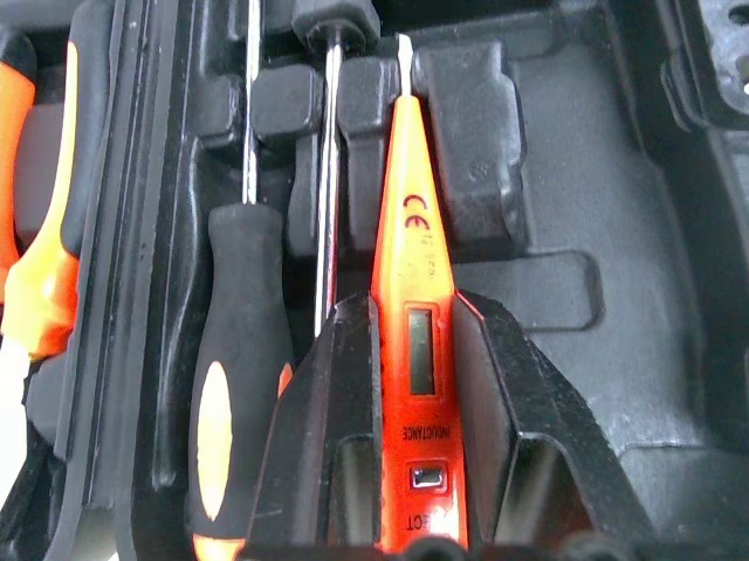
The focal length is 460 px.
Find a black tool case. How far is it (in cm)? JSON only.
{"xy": [589, 119], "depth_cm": 11.5}
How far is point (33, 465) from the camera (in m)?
0.108
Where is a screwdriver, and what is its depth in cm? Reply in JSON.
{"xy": [412, 277], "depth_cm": 9.5}
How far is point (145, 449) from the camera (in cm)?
9.9
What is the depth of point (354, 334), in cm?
8.2
